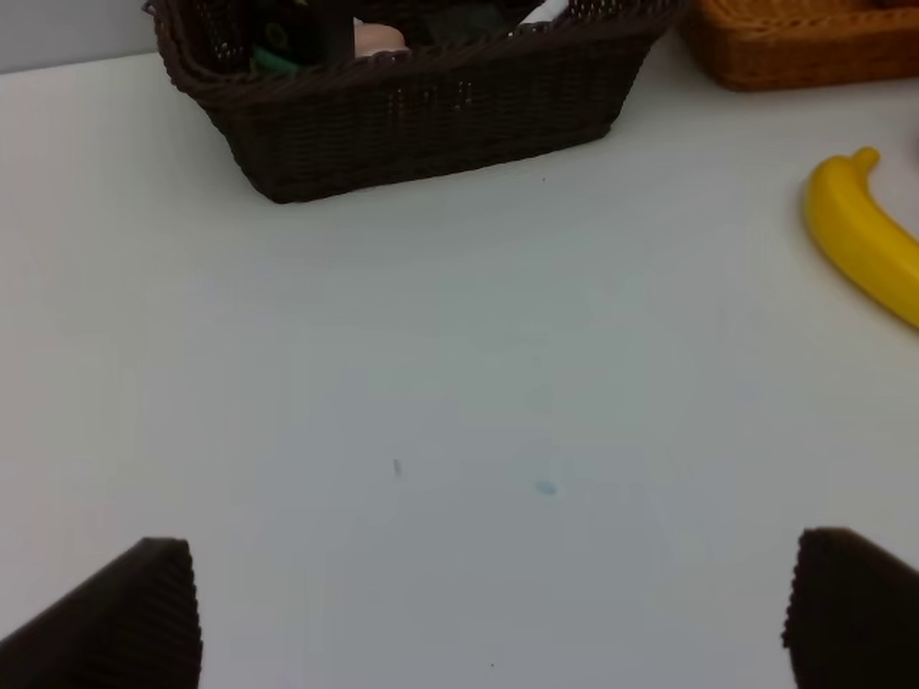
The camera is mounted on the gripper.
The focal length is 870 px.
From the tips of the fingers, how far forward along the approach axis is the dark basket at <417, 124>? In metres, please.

About 0.38 metres.

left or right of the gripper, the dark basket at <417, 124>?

Left, judging by the image.

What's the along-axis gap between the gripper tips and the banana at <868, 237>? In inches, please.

12 inches from the fingertips.

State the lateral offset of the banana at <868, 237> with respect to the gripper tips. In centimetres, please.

From here, 20 centimetres right.

